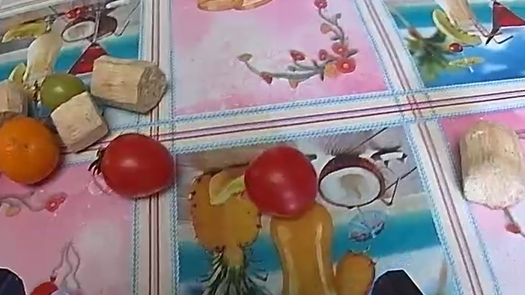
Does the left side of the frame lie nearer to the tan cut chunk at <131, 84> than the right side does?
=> yes
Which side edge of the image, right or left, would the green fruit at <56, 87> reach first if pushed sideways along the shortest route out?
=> left
